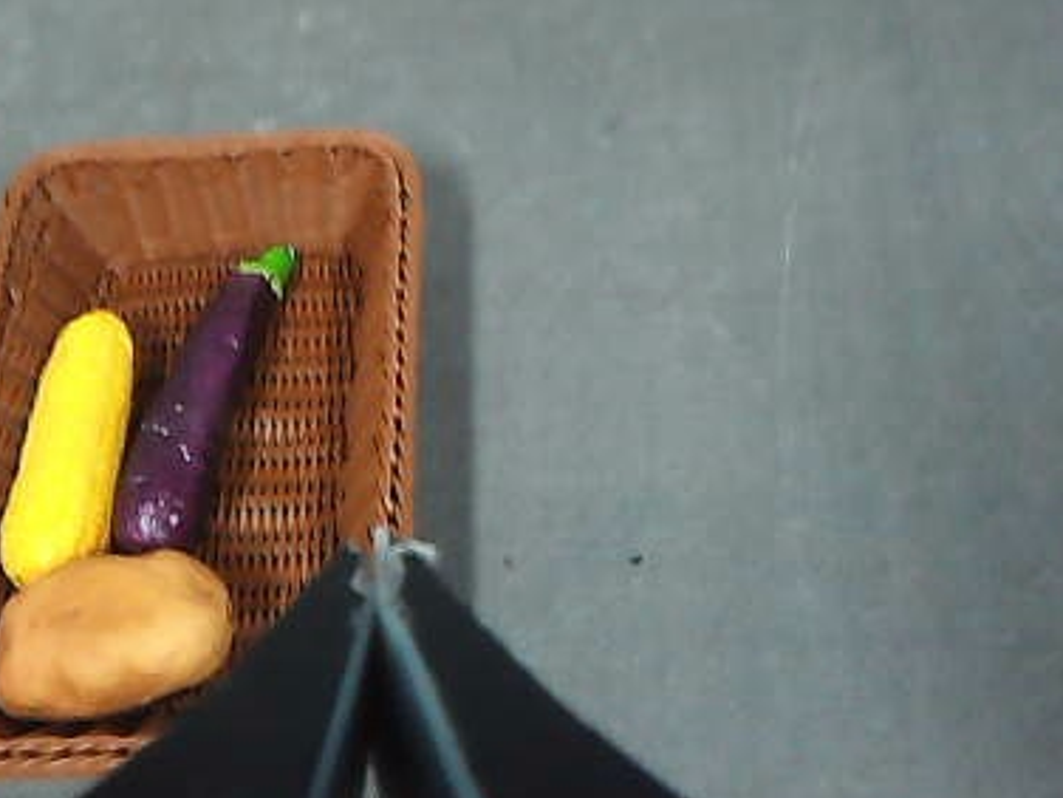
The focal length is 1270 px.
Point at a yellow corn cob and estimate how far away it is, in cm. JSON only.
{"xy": [57, 516], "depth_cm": 49.7}
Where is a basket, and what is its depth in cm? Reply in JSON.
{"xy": [131, 227], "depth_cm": 61.5}
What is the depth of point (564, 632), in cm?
51.8
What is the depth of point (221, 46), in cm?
72.2
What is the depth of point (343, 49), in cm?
71.4
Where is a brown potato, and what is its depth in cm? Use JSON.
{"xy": [114, 632], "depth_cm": 45.8}
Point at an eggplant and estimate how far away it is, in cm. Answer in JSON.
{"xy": [171, 473], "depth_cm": 50.5}
